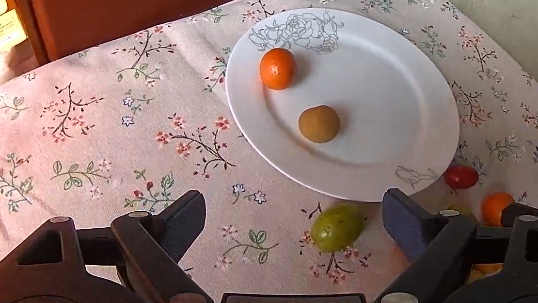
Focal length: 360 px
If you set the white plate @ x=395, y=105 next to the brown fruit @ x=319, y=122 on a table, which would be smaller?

The brown fruit

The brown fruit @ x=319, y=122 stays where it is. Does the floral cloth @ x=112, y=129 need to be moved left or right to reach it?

Right

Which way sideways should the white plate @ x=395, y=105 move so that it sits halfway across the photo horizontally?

Left

